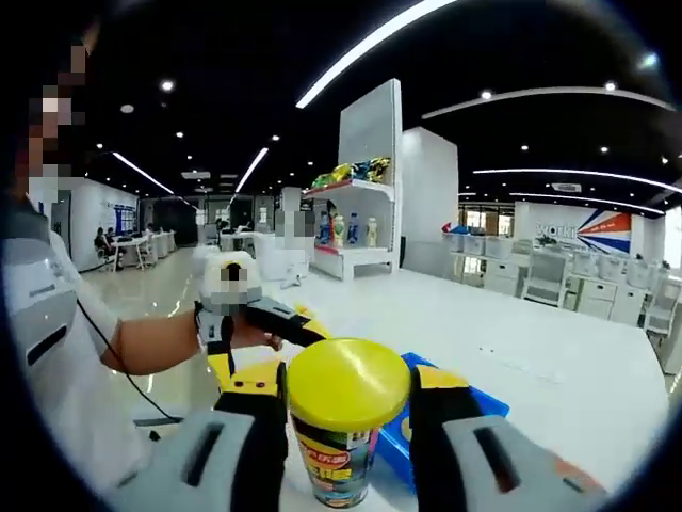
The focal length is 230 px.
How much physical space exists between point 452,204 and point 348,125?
235.7 centimetres

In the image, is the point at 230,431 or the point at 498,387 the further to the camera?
the point at 498,387

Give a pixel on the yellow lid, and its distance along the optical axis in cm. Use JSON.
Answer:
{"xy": [348, 384], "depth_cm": 9.9}

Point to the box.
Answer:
(396,449)

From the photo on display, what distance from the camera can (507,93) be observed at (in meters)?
1.588

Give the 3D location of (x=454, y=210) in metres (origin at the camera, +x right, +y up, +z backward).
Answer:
(1.666, 0.753, -3.360)

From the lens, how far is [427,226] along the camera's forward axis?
9.804 ft

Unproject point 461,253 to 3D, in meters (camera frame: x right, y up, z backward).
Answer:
(1.361, 0.042, -2.567)

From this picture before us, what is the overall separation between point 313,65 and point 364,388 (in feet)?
9.362

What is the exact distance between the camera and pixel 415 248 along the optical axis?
247.8 centimetres

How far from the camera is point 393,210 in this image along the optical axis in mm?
1293

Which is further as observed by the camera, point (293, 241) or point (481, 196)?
point (481, 196)

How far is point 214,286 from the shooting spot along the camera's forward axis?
0.219m

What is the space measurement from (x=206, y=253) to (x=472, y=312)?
0.861m

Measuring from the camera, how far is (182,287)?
298.0 cm

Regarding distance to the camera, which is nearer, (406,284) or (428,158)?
(406,284)

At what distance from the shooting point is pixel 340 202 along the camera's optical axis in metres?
1.630

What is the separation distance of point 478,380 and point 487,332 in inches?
10.33

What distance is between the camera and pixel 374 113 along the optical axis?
1.372 m
